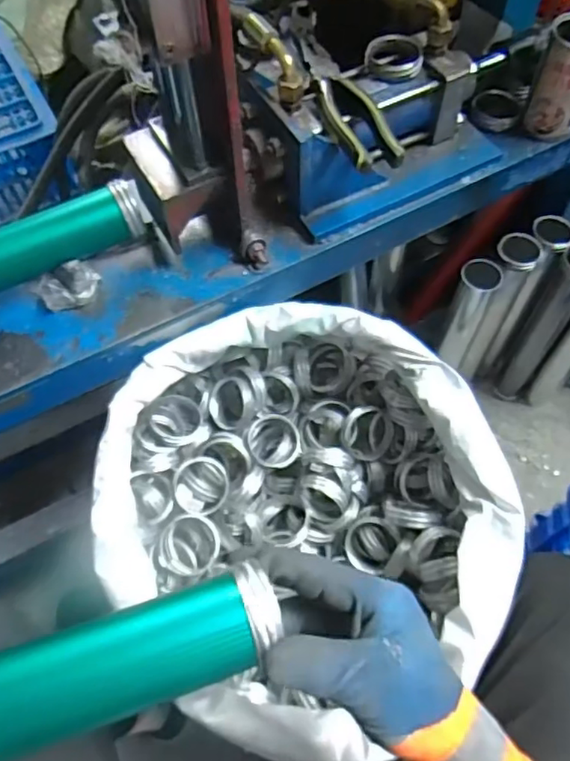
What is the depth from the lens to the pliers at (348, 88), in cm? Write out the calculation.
Edges: (302, 36), (396, 164)
True span across the line of sight ≈ 16.2 cm
Span in the image = sqrt((396 - 302)^2 + (164 - 36)^2) = 159 px
Focal length ≈ 580 px
Distance = focal length * true span / span in the image = 580 * 16.2 / 159 = 59.1 cm
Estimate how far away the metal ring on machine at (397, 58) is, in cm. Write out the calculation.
Edges: (363, 59), (423, 59)
True span across the line of sight ≈ 6.5 cm
Span in the image = 423 - 363 = 60 px
Distance = focal length * true span / span in the image = 580 * 6.5 / 60 = 62.8 cm
